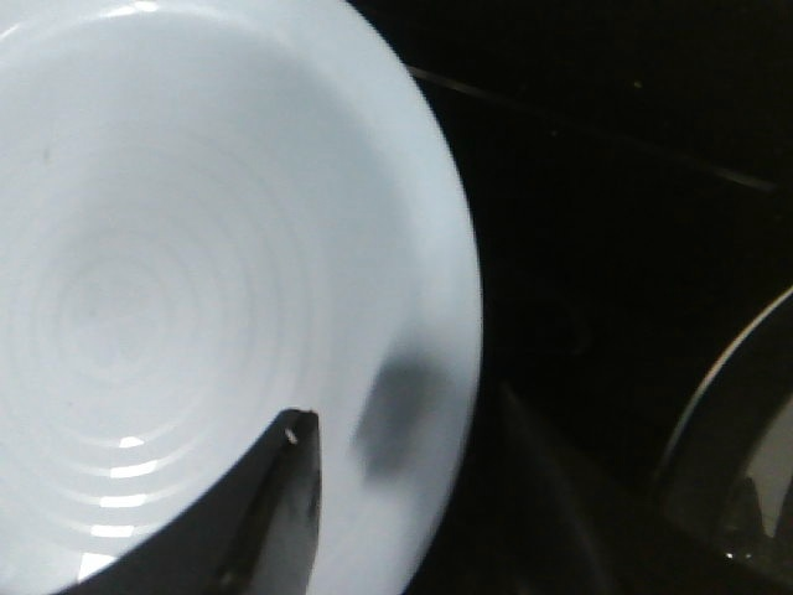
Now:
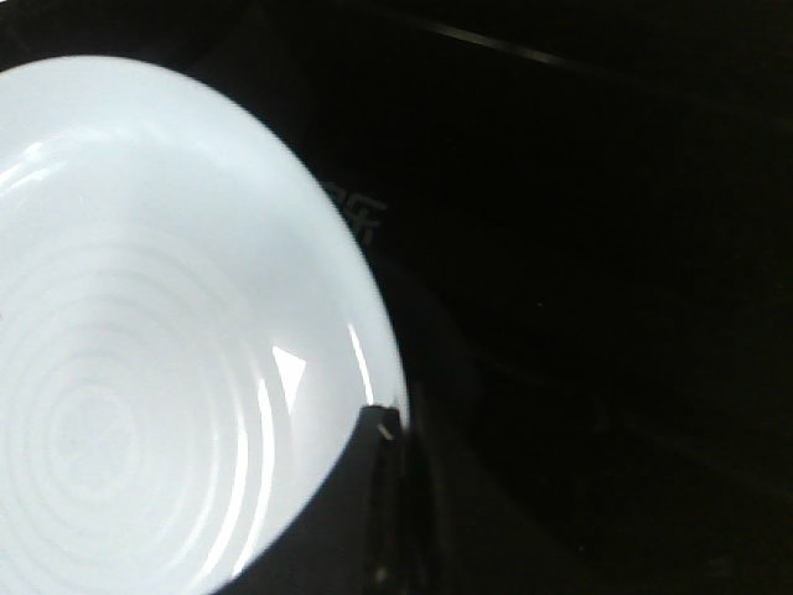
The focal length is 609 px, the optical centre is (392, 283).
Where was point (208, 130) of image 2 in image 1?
out of view
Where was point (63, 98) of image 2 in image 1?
out of view
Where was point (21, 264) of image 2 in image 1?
out of view
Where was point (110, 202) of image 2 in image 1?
out of view
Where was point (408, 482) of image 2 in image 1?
on the gripper
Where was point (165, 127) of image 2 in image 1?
out of view
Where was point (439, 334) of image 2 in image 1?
out of view
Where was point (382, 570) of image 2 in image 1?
on the gripper
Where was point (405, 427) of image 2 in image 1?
on the gripper
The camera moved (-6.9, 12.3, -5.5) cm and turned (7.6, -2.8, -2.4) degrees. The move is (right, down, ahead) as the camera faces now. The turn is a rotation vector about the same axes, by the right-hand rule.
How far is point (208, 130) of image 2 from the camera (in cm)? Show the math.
Same point in image 1: out of view, so can't triangulate
Depth by eye ~ 14.0 cm
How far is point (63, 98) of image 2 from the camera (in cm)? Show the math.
Same point in image 1: out of view, so can't triangulate
Depth by eye ~ 14.3 cm
